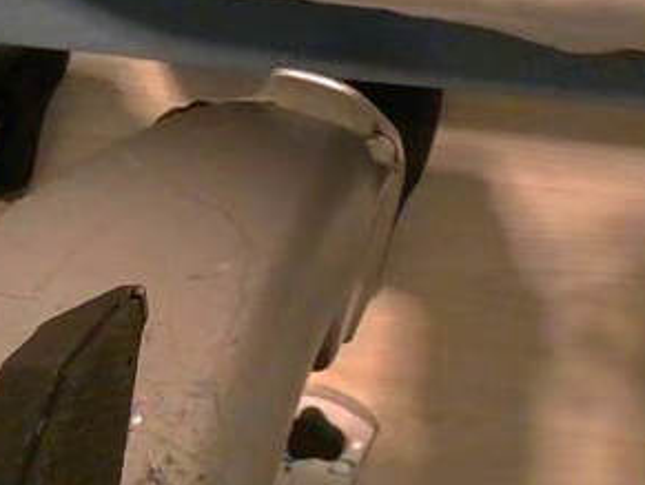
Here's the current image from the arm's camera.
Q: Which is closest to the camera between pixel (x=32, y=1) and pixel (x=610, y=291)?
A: pixel (x=32, y=1)
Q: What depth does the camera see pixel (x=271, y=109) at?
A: about 301 millimetres
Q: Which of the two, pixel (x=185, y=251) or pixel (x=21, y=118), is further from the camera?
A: pixel (x=21, y=118)
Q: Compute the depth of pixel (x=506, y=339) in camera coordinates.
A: about 646 millimetres
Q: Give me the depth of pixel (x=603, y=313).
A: about 626 millimetres
